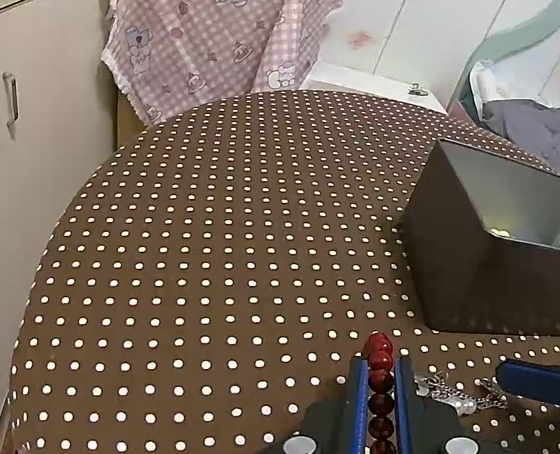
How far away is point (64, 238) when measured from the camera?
0.203 m

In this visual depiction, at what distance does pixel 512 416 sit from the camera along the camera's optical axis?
6.16 inches

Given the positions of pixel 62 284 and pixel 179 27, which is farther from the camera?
pixel 179 27

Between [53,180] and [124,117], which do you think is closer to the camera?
[53,180]

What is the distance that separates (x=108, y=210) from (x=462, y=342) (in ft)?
0.692

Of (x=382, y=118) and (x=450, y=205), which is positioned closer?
(x=450, y=205)

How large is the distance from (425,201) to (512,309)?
0.079 meters

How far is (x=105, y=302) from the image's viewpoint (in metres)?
0.177

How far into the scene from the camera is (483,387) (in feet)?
0.555

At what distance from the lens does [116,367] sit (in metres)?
0.153

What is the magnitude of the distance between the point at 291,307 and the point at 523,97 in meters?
1.831

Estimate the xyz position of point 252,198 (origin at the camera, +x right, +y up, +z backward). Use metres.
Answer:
(-0.018, 0.018, -0.256)

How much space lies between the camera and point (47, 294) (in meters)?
0.173

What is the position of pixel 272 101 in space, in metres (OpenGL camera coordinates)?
(-0.011, 0.119, -0.379)

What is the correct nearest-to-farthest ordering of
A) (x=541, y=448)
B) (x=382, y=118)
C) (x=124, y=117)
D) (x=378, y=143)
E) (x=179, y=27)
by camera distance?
(x=541, y=448)
(x=378, y=143)
(x=382, y=118)
(x=179, y=27)
(x=124, y=117)

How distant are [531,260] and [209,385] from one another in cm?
15.4

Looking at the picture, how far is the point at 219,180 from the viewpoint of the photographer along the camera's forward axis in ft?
0.871

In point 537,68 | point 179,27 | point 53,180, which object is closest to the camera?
point 53,180

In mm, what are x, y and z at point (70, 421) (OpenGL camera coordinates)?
(-86, -70, -130)

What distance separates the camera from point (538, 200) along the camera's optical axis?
24.6cm

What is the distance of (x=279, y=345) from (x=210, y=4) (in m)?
0.922

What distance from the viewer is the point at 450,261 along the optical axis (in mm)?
182

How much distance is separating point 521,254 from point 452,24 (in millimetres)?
1666
